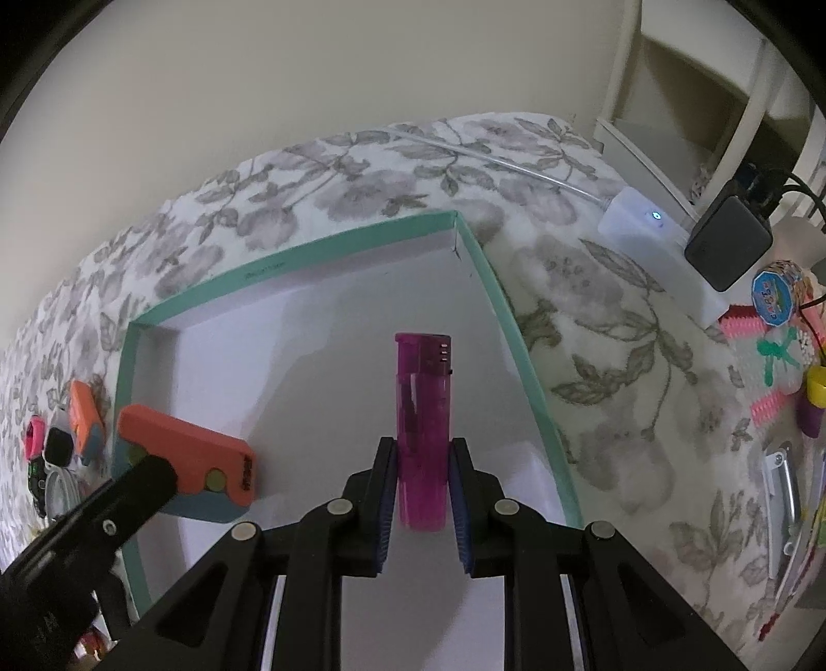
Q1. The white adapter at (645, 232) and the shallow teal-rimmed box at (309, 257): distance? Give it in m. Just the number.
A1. 0.219

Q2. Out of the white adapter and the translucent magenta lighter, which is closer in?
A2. translucent magenta lighter

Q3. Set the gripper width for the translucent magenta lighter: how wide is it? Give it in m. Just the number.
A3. 0.019

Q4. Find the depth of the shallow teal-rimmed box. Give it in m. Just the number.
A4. 0.167

